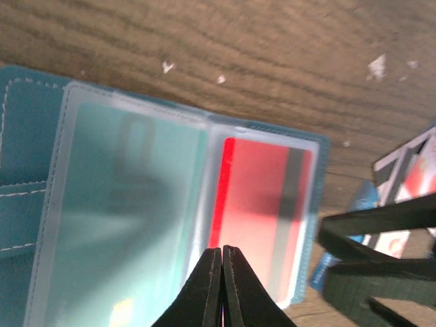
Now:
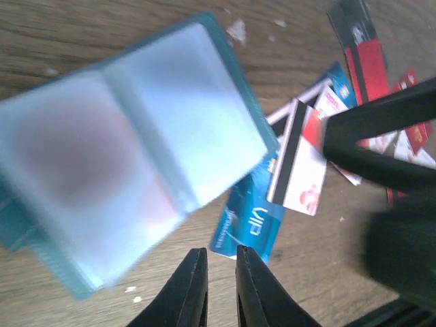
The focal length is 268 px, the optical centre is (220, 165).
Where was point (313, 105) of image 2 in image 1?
[419, 152]
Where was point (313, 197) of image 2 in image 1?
[399, 244]
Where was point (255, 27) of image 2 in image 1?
[391, 65]
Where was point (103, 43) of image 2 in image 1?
[269, 57]
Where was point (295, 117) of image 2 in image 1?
[403, 162]
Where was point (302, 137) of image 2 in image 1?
[405, 183]
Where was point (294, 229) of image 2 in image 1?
hidden
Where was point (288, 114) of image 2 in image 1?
[398, 157]
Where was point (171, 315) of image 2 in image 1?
on the gripper
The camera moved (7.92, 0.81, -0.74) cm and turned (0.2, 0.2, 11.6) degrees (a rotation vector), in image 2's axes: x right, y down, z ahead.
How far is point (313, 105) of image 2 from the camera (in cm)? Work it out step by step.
Match in image 1: (419, 152)
Lens distortion: small
With the camera's turn undone = (419, 152) rotated by (-0.2, -0.2, -11.6) degrees = (411, 113)
Disparity in x = 411 - 313 = 98 px
Pixels from centre = 411 - 220 = 191 px
Depth = (focal length * move right - pixels from centre * move ahead) / disparity = (268 * 7.92 - 191 * (-0.74)) / 98 = (2122.56 - (-141.34)) / 98 = 2263.9 / 98 = 23.1 cm
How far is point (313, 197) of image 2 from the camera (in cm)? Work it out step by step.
Match in image 1: (399, 244)
Lens distortion: small
With the camera's turn undone = (399, 244) rotated by (-0.2, -0.2, -11.6) degrees = (410, 207)
Disparity in x = 410 - 313 = 97 px
Pixels from centre = 410 - 220 = 190 px
Depth = (focal length * move right - pixels from centre * move ahead) / disparity = (268 * 7.92 - 190 * (-0.74)) / 97 = (2122.56 - (-140.6)) / 97 = 2263.16 / 97 = 23.3 cm
